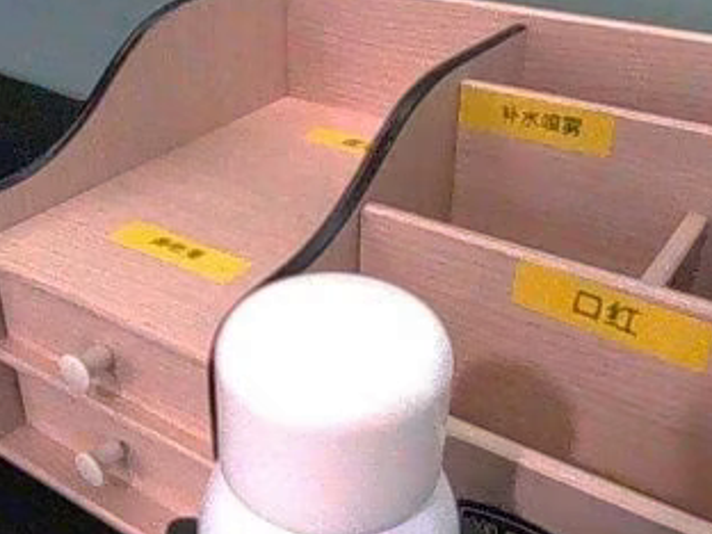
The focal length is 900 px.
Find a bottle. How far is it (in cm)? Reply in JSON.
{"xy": [329, 523], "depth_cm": 12.2}
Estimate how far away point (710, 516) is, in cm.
23.0
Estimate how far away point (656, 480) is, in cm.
23.6
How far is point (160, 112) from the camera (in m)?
0.34
